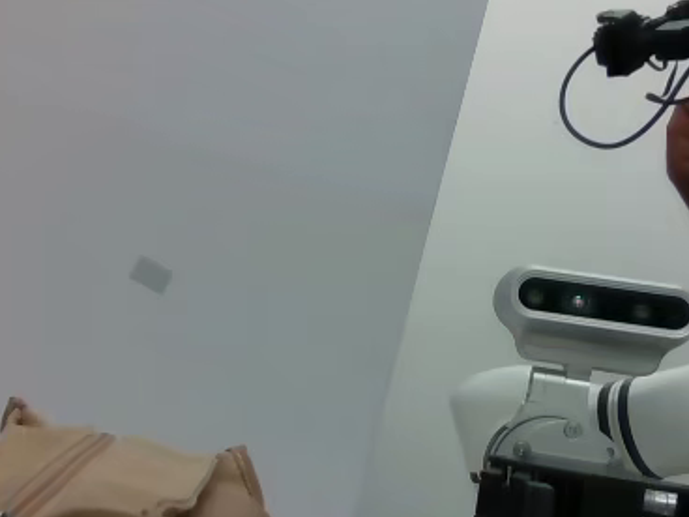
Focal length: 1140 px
[request] please estimate depth for pixel (472, 113)
[reply] Around 77.0 in
[request] For my depth test, please say which of pixel (590, 124) and pixel (81, 315) is the farther object.
[reply] Pixel (590, 124)
[request] the depth at pixel (244, 186)?
[reply] Around 35.3 in
[request] Where along the depth axis is pixel (117, 96), counting from the camera?
[reply] Around 35.5 in
[request] Estimate the camera's range to pixel (70, 141).
[reply] Around 35.6 in
[request] Pixel (70, 141) from pixel (472, 113), distance?
[reply] Around 45.2 in
